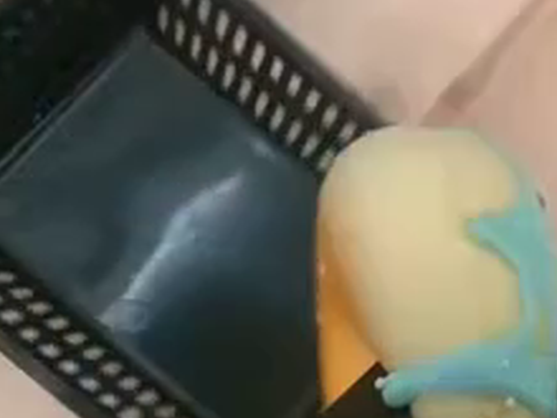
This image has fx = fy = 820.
distance camera to the surface at <363, 95> (meters):
0.289
distance camera to the small black perforated plastic basket at <82, 216> (meters):
0.269
distance camera to the surface at <487, 1> (meters):
0.297
distance camera to the surface at <198, 72> (meters):
0.275
distance camera to the surface at <426, 6> (meters):
0.295
